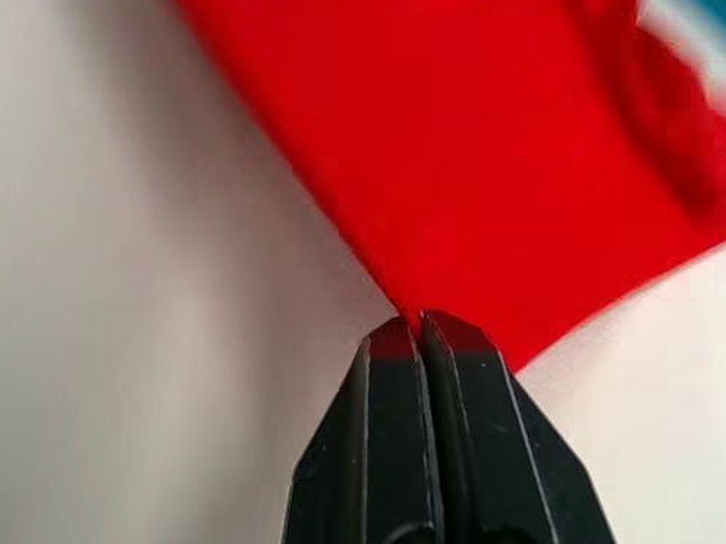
### Where along the depth axis is the point at column 201, row 431, counting from the camera, in mm? Format: JSON
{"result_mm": 118}

### Where along the depth axis is the point at column 621, row 101, counting from the camera, in mm? Format: JSON
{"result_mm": 224}

### Where along the depth axis is the point at column 716, row 22, counting from the camera, in mm? Format: JSON
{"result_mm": 344}

### Where along the depth axis is the point at column 671, row 219, counting from the camera, in mm? Format: JSON
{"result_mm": 194}

